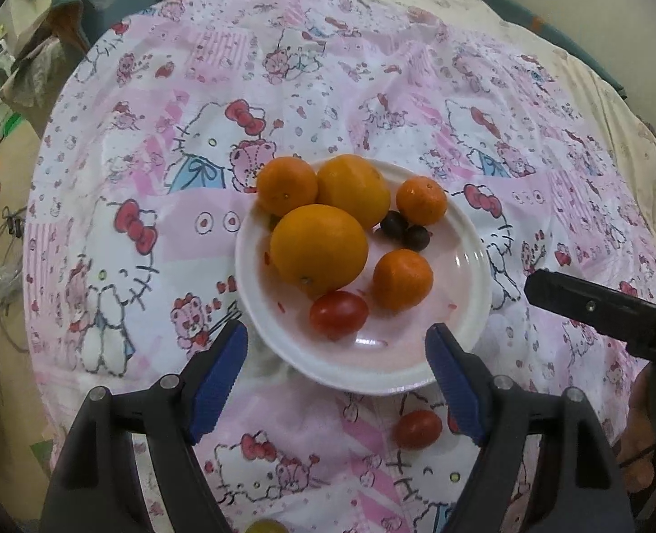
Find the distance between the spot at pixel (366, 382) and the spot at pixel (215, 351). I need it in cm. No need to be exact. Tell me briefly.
That's roughly 10 centimeters.

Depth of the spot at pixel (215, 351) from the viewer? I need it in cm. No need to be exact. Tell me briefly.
I'd say 9 centimeters.

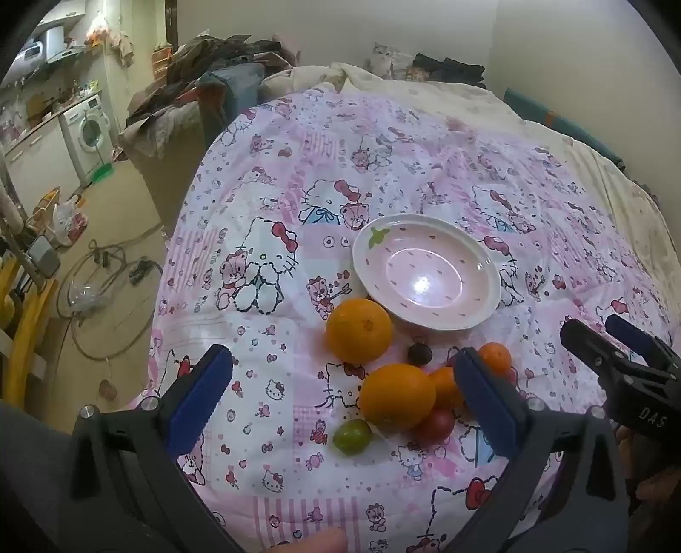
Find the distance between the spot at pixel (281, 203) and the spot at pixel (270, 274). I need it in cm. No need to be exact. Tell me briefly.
That's roughly 13 centimeters.

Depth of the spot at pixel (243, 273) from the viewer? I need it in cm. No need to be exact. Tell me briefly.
I'd say 28 centimeters.

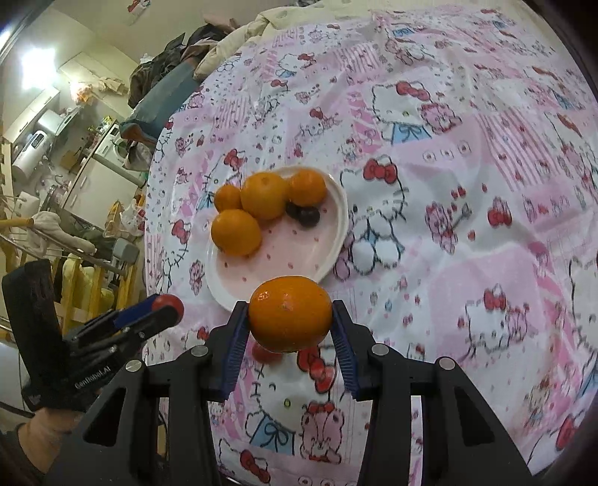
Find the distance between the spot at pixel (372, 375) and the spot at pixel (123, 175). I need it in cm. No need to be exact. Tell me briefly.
That's roughly 294 centimeters.

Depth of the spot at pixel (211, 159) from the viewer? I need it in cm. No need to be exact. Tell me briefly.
I'd say 43 centimeters.

